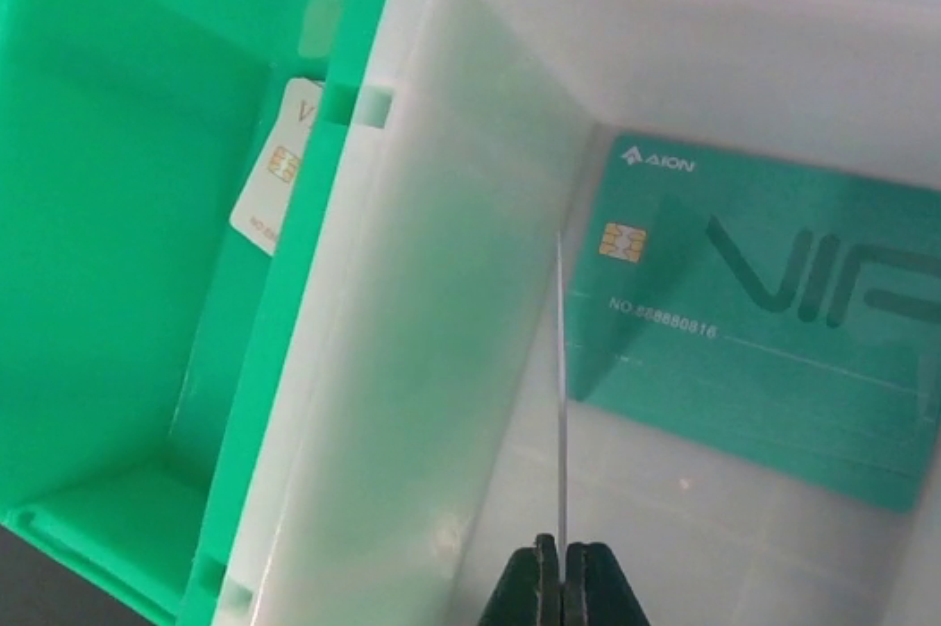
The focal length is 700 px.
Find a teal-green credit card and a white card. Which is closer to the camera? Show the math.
Teal-green credit card: pixel (771, 310), depth ≈ 16.0 cm
White card: pixel (258, 211), depth ≈ 22.5 cm
Compare the depths: 16.0 < 22.5
Closer to the camera: teal-green credit card
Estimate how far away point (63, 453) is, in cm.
20.2
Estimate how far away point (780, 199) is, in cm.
16.1
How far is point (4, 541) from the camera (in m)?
0.278
